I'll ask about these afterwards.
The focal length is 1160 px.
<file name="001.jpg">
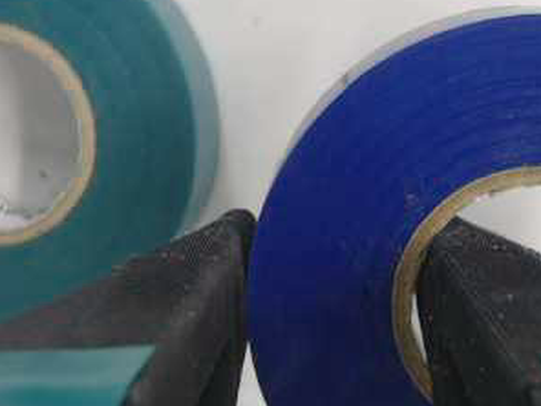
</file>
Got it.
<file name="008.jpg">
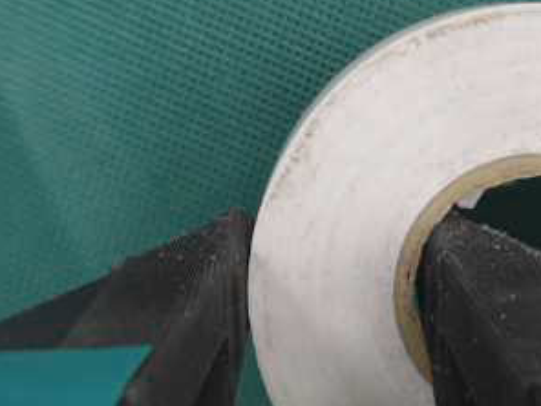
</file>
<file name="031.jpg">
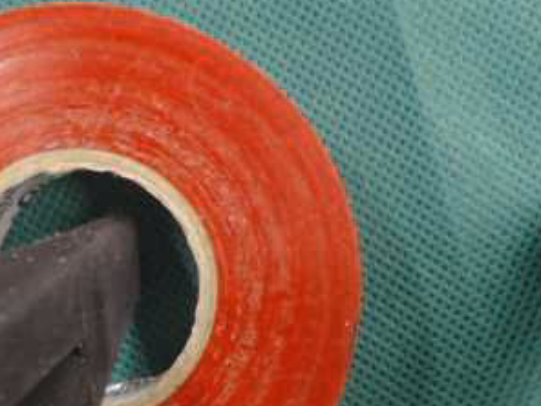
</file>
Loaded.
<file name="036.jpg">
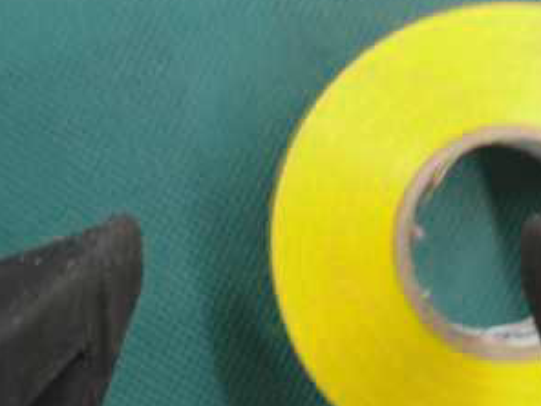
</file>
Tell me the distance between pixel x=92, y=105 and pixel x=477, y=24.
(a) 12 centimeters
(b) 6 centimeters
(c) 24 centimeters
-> (b)
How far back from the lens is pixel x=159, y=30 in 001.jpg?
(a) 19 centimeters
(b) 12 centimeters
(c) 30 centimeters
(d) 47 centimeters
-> (a)
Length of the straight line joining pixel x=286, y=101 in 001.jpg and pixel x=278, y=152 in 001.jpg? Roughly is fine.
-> 1 centimeter
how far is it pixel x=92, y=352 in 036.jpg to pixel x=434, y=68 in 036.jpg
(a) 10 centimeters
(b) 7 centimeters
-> (b)
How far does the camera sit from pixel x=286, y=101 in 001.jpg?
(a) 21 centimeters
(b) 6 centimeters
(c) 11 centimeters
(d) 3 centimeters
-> (a)
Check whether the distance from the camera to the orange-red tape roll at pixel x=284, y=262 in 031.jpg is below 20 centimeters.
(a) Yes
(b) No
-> (a)
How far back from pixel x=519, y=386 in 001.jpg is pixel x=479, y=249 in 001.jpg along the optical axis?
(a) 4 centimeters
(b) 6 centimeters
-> (a)
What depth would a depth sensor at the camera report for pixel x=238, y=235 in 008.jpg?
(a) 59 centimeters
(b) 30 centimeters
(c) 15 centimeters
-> (c)
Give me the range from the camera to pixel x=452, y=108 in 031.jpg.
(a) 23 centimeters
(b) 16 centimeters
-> (b)
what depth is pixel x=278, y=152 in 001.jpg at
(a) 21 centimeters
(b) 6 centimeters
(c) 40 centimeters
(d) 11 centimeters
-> (a)
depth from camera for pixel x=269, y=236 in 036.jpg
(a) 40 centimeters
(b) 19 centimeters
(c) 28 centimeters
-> (b)
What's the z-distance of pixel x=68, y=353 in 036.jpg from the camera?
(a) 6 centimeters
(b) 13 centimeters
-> (b)
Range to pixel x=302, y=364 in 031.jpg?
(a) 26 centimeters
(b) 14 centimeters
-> (b)
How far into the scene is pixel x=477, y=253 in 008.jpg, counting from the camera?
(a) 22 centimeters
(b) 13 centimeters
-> (b)
